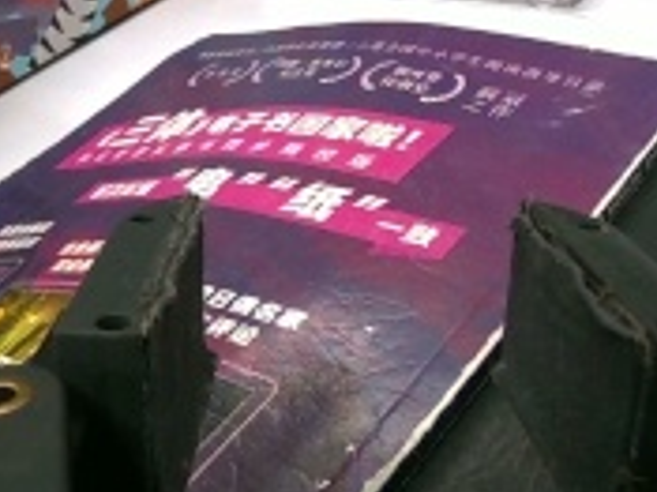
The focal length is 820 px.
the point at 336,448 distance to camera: 0.132 m
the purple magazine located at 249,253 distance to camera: 0.170 m
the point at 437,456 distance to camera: 0.135 m
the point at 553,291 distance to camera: 0.088 m
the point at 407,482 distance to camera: 0.132 m
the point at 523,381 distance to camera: 0.098 m
